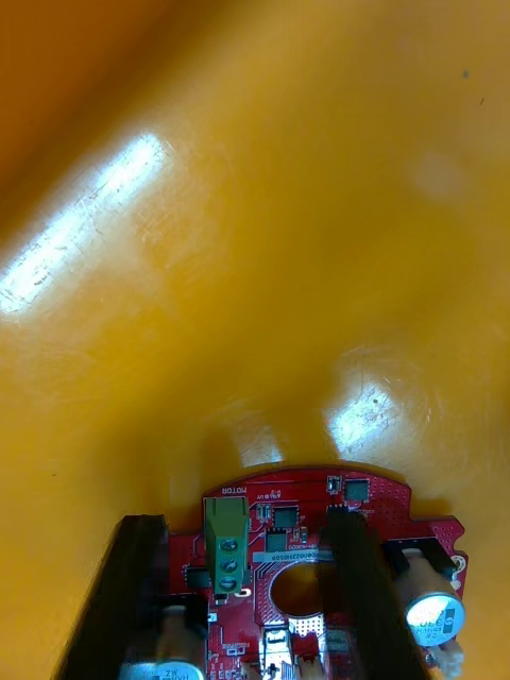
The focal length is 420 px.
From the camera, how far is the point at (288, 141)? [cm] Leave out the unit. 7.6
Now determine: the point at (273, 442) or the point at (179, 179), which is farther from the camera? point at (273, 442)
Give the depth of the point at (311, 162) relative to the camera. [cm] Leave out the unit. 7.7
